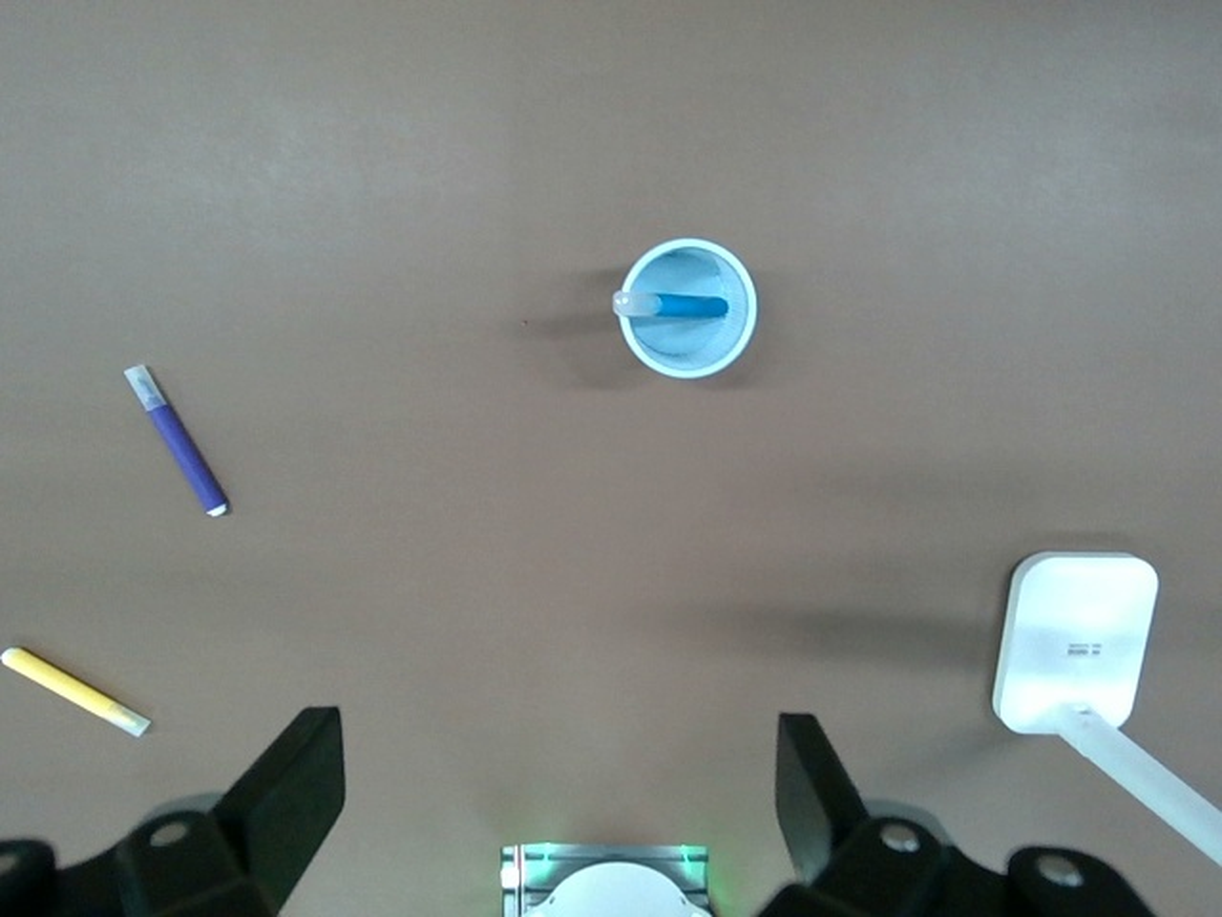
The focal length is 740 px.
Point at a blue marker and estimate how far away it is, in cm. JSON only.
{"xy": [146, 390], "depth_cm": 58.1}
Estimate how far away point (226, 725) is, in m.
0.662
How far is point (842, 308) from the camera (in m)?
0.580
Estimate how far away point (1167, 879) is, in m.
0.710
